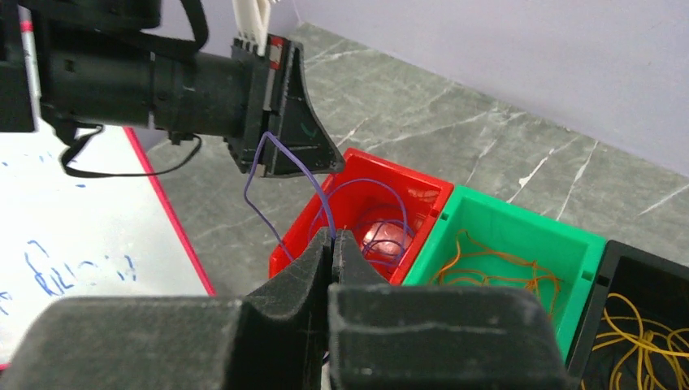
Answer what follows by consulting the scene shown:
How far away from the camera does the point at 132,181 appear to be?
0.31m

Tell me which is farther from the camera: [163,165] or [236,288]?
[163,165]

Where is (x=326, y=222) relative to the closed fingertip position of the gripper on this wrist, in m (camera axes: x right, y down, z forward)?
(-0.020, 0.012, 0.221)

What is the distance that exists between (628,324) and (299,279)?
31.6 centimetres

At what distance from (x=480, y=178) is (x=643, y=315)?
191 millimetres

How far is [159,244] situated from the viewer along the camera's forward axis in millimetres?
330

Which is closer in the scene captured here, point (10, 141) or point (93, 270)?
point (10, 141)

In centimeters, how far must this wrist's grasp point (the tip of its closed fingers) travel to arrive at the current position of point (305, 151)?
14.8

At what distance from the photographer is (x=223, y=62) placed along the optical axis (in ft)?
0.77

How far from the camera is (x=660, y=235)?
326 mm

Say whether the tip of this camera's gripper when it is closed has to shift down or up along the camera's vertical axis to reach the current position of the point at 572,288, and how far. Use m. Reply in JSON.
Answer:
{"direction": "down", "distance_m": 0.051}

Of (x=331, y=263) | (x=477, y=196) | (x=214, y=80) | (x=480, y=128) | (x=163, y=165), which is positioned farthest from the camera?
(x=163, y=165)

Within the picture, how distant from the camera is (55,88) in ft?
0.62

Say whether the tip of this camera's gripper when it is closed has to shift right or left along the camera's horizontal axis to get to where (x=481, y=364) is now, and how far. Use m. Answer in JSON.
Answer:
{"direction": "right", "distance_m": 0.017}

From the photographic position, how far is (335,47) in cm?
60.7

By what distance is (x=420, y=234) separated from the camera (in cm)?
30.4

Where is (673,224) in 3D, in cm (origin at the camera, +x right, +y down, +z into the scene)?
(30.3, 2.9, 32.8)

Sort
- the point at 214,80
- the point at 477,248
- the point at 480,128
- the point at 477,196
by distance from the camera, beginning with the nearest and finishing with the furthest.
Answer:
the point at 214,80 → the point at 477,196 → the point at 477,248 → the point at 480,128

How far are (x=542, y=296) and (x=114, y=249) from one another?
0.40m

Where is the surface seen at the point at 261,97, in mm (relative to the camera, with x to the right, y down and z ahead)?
(-60, -64, 235)

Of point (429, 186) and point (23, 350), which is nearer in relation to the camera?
point (23, 350)

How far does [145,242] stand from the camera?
1.087 feet

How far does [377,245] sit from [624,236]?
0.788 ft

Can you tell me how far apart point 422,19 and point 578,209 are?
0.30 meters

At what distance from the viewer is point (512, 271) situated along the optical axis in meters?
0.34

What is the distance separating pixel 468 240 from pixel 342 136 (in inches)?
9.11

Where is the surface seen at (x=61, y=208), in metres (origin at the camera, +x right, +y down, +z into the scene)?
(-0.271, 0.014, 0.327)
